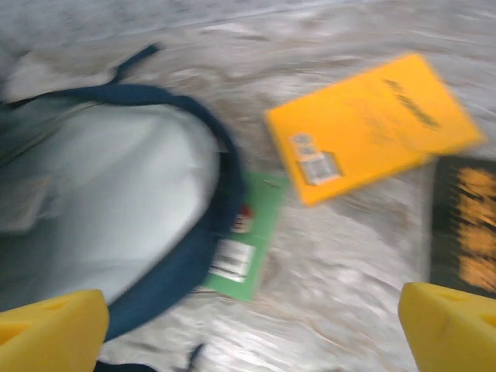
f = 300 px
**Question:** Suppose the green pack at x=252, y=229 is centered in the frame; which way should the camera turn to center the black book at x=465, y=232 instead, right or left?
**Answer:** Right

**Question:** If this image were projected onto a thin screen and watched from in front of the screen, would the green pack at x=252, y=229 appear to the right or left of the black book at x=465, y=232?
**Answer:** Left

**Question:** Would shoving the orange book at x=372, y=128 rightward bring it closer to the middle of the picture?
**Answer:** No

